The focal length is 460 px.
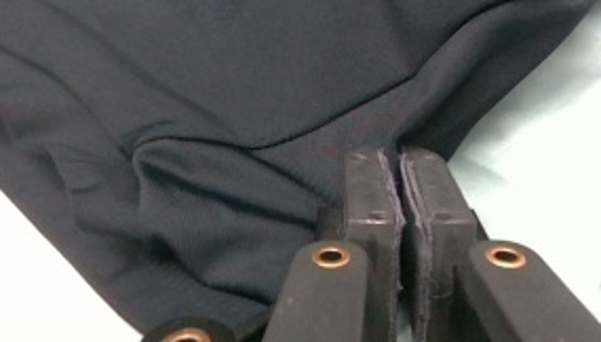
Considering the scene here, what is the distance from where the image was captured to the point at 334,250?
0.07 m

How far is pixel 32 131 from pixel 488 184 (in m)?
0.16

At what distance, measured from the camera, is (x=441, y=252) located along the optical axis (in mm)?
77

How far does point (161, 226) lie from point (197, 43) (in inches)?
3.25

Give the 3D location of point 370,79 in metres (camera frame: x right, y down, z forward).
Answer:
(0.022, -0.028, 0.139)

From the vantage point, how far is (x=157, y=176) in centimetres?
14.8

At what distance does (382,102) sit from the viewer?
5.27 inches

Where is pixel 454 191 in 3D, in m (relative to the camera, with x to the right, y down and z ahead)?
(0.030, 0.004, 0.086)

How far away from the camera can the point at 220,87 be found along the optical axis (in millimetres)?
169

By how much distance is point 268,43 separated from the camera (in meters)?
0.17

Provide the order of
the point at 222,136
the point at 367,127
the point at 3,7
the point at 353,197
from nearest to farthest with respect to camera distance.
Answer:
the point at 353,197, the point at 367,127, the point at 222,136, the point at 3,7

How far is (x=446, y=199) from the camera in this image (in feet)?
0.27

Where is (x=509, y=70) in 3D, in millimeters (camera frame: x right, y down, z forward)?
(54, -26, 112)

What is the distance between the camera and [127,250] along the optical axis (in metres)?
0.13

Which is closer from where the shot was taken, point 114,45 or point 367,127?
point 367,127

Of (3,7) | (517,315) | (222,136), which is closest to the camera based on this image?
(517,315)

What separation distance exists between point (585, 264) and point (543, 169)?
0.091ft

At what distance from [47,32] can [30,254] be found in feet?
0.34

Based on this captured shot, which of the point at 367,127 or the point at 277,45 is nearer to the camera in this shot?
the point at 367,127

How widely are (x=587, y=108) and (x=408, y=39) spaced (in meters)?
0.06

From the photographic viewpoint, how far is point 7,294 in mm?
141

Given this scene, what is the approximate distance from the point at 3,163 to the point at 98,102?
0.122ft

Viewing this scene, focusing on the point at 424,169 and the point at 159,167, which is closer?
the point at 424,169
